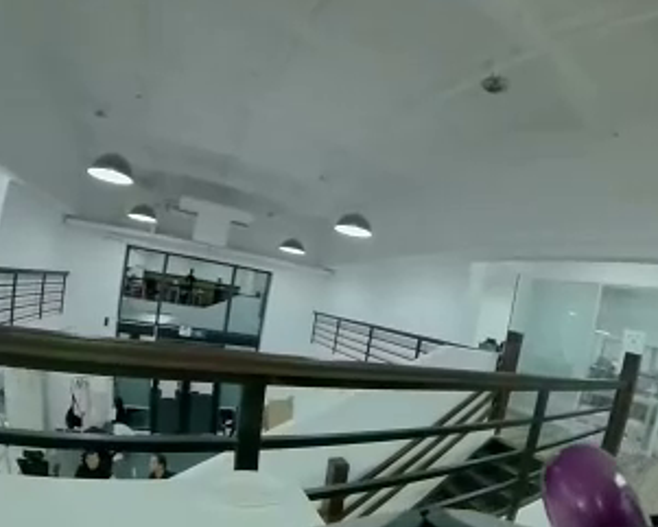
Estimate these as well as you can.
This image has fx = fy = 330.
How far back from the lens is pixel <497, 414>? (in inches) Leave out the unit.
132.6
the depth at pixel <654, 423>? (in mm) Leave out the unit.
2828
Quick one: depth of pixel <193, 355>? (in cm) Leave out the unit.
77.9
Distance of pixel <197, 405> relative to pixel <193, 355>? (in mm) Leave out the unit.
9365
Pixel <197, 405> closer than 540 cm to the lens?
no
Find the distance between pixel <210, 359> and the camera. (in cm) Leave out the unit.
79.0
